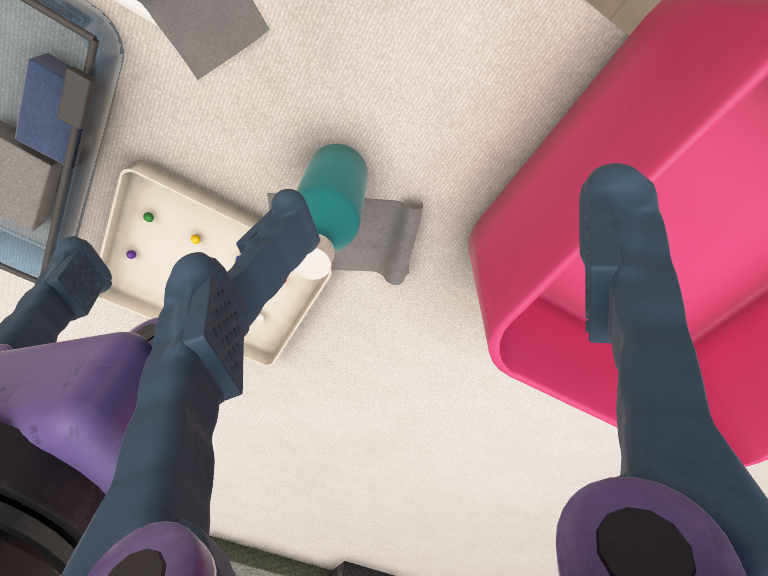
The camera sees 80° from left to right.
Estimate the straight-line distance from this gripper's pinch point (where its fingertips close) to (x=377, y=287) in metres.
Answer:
0.393

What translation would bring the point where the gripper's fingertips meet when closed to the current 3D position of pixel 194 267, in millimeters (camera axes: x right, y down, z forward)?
(-57, 5, -7)

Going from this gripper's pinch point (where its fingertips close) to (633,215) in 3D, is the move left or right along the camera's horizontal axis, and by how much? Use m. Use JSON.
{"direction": "right", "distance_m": 0.052}

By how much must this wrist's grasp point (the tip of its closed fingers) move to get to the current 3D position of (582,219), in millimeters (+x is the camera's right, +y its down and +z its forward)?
(47, -7, -18)

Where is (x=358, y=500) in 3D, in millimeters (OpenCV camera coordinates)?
(-45, 379, 816)

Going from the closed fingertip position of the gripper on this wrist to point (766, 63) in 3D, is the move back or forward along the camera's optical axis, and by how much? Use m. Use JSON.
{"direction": "forward", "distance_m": 0.097}

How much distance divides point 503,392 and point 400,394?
5.56 inches

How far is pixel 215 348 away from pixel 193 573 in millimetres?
57

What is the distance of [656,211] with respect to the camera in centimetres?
10.2

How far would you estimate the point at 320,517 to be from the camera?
0.859 meters

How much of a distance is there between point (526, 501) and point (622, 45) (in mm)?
712

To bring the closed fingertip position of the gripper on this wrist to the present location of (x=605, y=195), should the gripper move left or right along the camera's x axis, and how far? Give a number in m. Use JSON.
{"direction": "right", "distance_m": 0.048}

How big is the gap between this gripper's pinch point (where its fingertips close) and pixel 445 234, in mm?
355

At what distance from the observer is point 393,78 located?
1.285 ft

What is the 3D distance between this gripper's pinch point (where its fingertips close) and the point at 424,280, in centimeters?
38.6

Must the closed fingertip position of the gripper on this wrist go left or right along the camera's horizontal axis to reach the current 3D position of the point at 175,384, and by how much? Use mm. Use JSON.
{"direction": "left", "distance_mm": 49}

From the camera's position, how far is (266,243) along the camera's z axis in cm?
17.8

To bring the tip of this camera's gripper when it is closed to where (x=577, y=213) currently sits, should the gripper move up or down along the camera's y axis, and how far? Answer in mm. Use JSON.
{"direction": "up", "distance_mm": 41}

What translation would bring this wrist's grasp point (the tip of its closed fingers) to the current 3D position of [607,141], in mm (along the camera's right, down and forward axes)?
(154, -93, 188)

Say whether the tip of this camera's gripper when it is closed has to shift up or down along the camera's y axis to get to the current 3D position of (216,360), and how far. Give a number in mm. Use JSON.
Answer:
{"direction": "down", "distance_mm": 28}
